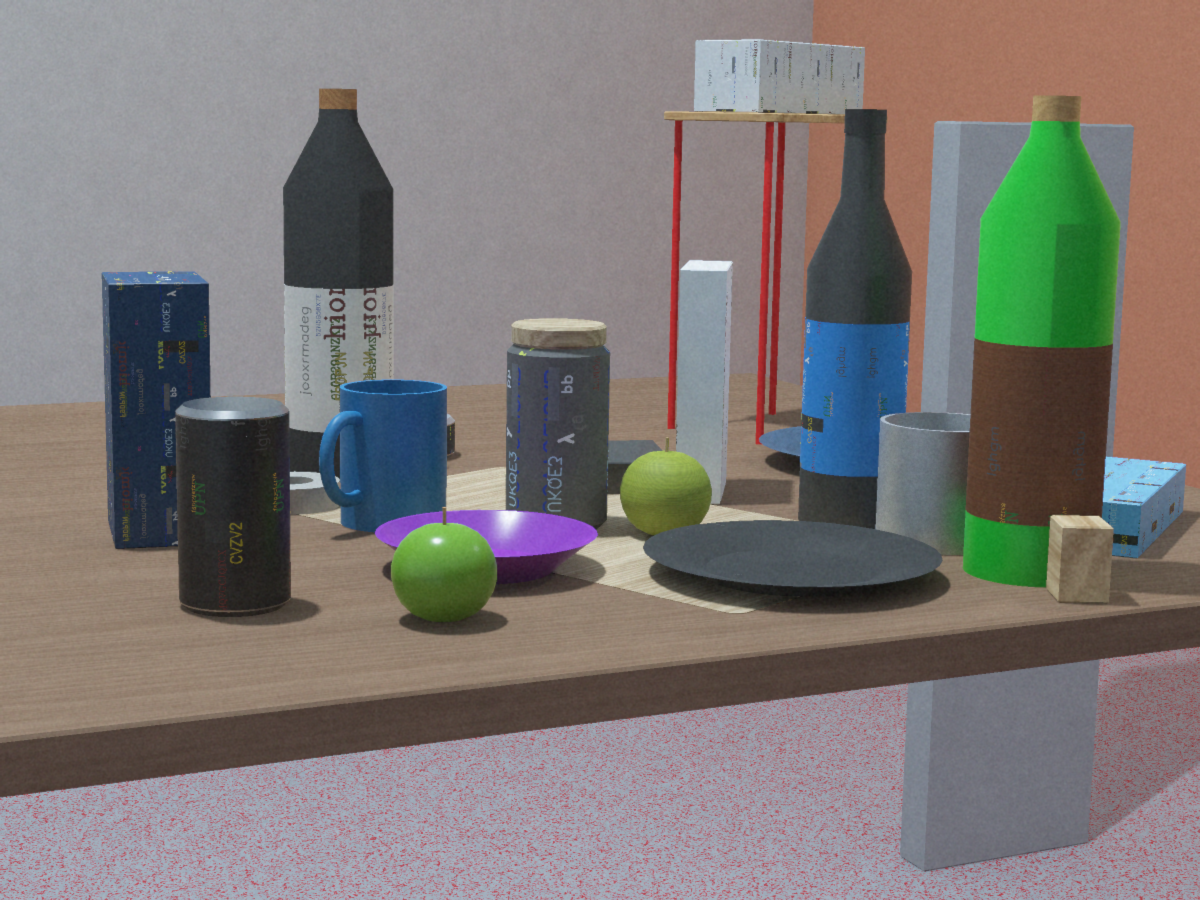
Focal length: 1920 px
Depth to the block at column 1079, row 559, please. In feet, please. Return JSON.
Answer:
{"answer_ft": 3.9}
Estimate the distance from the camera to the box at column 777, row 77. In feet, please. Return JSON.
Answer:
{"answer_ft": 5.7}
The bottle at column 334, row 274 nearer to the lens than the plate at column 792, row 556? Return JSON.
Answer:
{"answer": false}
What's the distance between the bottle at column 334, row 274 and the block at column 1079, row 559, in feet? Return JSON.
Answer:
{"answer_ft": 2.1}
